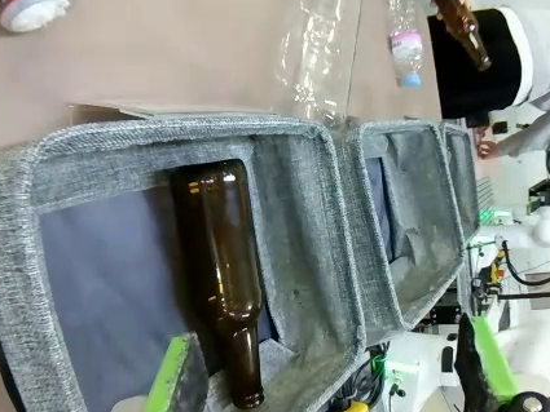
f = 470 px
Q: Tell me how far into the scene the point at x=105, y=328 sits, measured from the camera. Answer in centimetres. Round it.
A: Estimated at 28 centimetres.
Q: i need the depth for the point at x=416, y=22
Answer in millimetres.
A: Approximately 950 millimetres.
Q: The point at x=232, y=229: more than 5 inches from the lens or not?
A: yes
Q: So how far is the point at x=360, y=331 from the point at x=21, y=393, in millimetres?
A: The distance is about 297 millimetres.
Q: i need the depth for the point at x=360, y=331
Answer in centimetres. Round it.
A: 41 centimetres.
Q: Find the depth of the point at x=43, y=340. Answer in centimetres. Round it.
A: 19 centimetres.
